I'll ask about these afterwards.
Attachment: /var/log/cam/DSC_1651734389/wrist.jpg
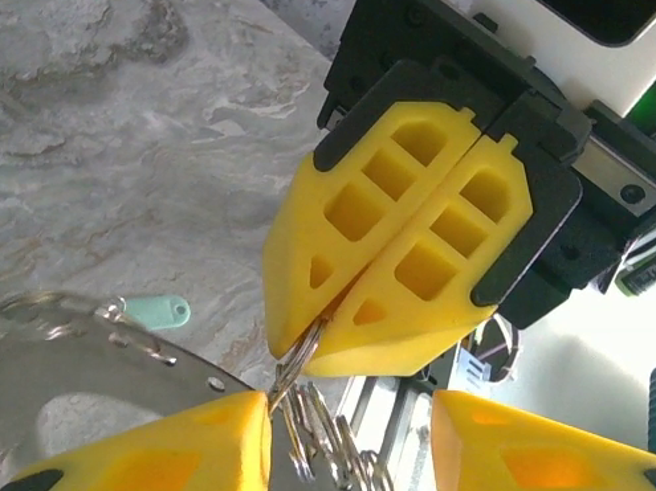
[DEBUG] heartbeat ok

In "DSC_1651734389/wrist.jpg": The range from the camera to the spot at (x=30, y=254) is 31.4 centimetres.
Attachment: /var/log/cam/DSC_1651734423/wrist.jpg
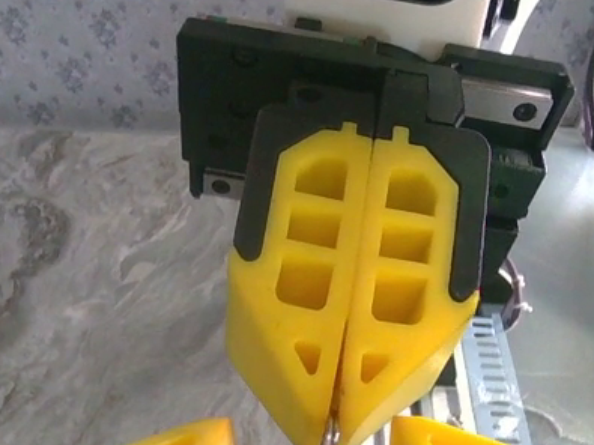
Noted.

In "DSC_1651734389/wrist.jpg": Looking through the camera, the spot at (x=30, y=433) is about 26.7 centimetres away.
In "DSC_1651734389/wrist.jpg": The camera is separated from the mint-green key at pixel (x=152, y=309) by 33.5 centimetres.
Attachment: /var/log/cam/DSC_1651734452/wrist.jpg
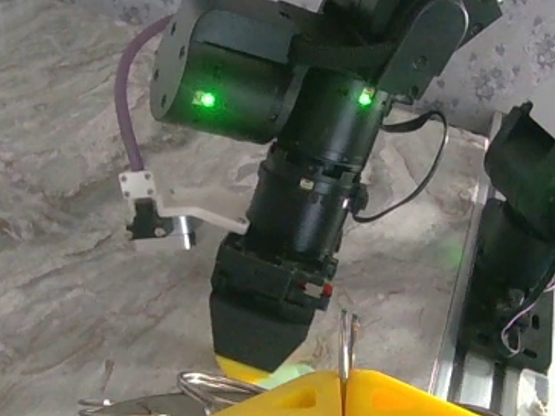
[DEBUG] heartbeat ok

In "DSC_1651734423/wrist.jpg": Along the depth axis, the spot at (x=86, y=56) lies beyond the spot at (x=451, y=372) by 28.2 centimetres.
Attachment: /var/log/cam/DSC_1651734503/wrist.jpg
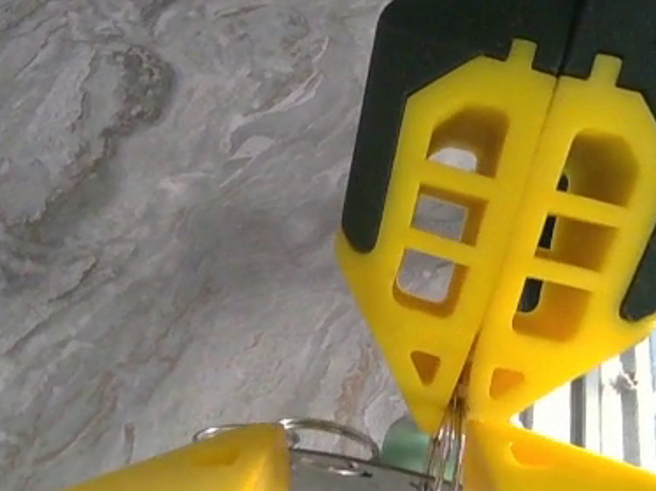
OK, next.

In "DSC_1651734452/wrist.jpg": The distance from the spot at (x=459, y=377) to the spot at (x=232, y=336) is 17.9 centimetres.
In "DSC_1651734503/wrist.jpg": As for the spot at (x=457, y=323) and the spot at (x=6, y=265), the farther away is the spot at (x=6, y=265).
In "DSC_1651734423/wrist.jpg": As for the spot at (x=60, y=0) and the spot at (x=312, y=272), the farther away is the spot at (x=60, y=0).
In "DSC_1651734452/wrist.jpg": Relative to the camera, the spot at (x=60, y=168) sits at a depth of 54.3 centimetres.
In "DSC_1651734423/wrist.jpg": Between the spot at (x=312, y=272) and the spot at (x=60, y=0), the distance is 71.3 centimetres.
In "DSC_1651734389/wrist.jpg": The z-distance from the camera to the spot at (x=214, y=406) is 8.5 centimetres.
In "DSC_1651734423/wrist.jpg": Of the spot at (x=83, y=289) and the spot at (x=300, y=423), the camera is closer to the spot at (x=300, y=423).
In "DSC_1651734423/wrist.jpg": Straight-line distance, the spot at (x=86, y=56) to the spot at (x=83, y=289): 35.7 centimetres.
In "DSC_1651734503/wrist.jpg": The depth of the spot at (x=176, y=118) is 54.9 centimetres.
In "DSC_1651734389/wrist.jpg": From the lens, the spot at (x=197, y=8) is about 54.2 centimetres away.
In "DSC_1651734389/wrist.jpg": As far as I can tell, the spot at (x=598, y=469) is 6.4 centimetres from the camera.
